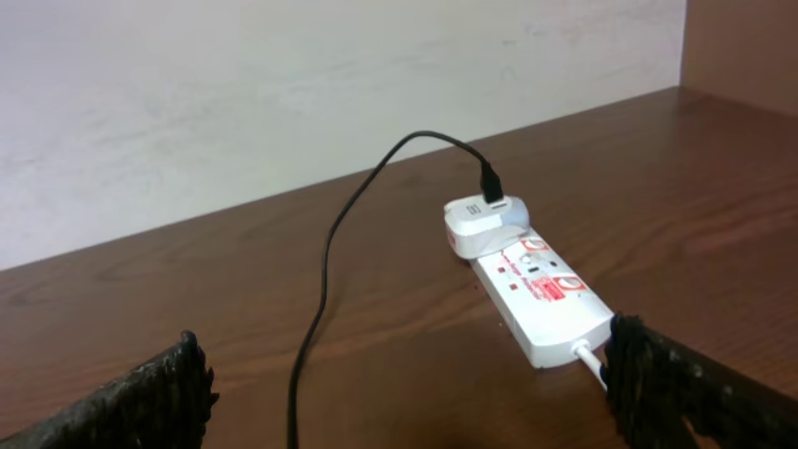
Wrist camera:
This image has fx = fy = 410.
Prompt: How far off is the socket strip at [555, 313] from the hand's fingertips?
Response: 21.3 cm

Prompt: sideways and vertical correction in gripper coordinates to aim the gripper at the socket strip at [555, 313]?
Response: 10.8 cm right, 10.0 cm down

